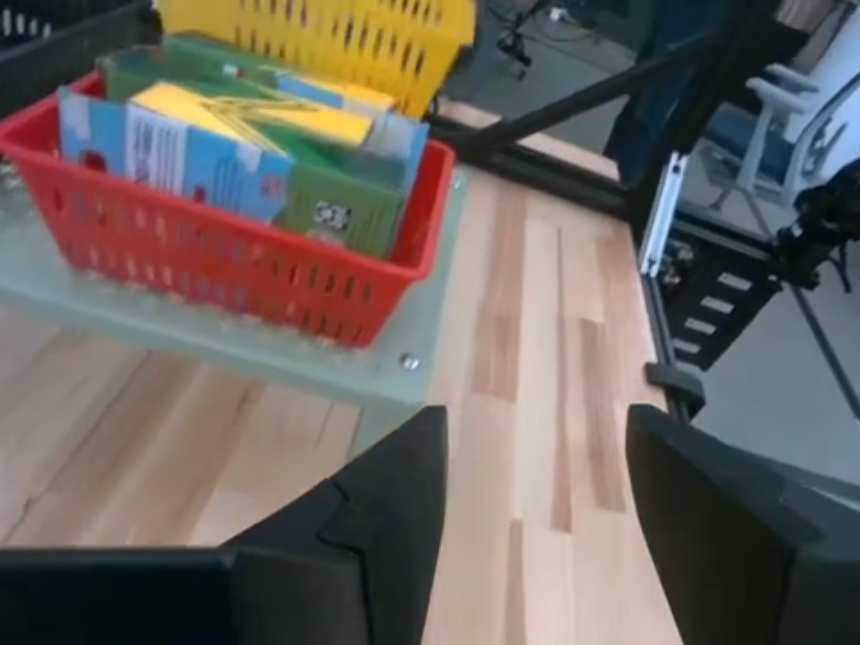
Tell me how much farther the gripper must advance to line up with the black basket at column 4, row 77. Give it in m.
0.169m
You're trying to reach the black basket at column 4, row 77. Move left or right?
Left
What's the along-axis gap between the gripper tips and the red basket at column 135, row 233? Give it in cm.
11.6cm
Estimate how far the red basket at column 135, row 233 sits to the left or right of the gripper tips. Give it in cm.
Left by 14.3cm
